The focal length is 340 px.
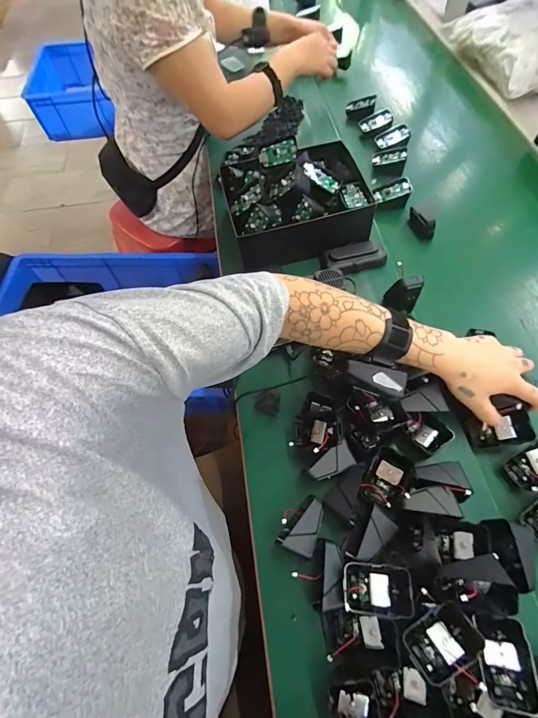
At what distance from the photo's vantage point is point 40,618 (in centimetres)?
15.2

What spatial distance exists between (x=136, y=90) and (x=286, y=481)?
2.629 ft

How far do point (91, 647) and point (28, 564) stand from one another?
57 millimetres

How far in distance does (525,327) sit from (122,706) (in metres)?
0.640

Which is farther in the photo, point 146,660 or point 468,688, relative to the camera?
point 468,688

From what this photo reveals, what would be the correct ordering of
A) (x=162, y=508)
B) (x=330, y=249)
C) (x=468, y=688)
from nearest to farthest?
(x=162, y=508) < (x=468, y=688) < (x=330, y=249)

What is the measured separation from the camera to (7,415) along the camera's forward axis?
0.541ft

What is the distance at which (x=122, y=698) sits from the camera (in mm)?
182

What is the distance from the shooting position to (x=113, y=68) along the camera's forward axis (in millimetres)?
683

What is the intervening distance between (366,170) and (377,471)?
0.629 metres

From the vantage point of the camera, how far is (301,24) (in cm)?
91.1

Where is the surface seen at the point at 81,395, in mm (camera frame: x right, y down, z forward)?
(-103, 21, 192)

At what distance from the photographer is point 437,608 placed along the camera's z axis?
32.4 cm

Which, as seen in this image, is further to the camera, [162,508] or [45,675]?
[162,508]

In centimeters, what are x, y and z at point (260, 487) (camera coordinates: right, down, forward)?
(-0.9, 17.1, 44.7)

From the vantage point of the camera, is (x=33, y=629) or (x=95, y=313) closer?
(x=33, y=629)

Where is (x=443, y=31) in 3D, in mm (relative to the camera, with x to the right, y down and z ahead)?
(489, -905, 945)

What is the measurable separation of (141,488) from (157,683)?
4.64 inches

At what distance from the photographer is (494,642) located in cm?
31.3

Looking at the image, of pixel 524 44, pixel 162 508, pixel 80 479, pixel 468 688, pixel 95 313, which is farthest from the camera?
pixel 524 44

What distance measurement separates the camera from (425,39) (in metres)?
1.084

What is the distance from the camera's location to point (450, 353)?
0.385 metres

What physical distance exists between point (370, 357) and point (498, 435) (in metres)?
0.217
